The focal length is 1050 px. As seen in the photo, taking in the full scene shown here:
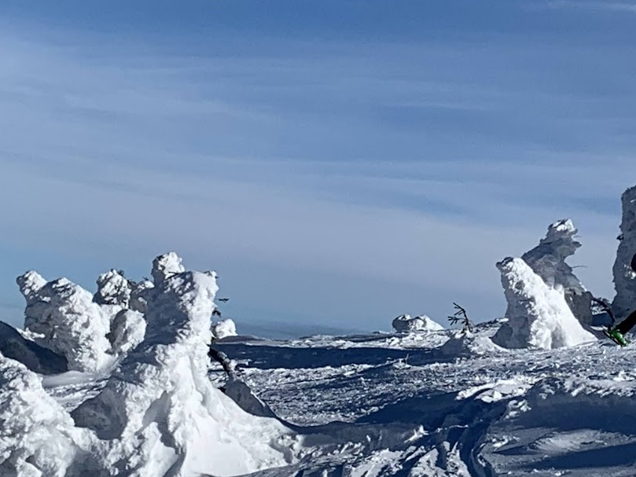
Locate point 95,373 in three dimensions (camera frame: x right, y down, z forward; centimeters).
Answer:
(-618, 380, 3005)

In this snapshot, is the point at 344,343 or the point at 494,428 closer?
the point at 494,428

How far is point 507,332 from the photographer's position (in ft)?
84.4

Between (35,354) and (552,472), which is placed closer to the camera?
(552,472)

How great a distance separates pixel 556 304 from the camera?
25867 millimetres

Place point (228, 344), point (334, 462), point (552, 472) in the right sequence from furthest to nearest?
1. point (228, 344)
2. point (334, 462)
3. point (552, 472)

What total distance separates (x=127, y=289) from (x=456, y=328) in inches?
431

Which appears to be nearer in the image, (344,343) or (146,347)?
(146,347)

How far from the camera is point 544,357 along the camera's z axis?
829 inches

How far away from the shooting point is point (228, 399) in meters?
14.4

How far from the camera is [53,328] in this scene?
100 ft

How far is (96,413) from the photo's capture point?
1296 centimetres

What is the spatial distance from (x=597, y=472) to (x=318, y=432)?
4.80 meters

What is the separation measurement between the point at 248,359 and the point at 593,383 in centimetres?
1739

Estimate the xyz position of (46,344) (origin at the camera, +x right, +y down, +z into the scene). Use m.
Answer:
(-7.76, 3.08, 31.13)

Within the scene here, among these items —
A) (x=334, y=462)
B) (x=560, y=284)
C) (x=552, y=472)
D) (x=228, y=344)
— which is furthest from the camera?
(x=228, y=344)

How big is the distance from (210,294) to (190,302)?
0.32 meters

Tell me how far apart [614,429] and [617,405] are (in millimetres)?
502

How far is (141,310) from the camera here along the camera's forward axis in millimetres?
34437

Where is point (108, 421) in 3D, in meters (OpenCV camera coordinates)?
(-2.50, 2.21, 12.89)

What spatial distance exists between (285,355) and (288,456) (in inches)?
632

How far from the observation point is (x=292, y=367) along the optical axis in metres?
26.7

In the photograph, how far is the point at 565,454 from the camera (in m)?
11.8
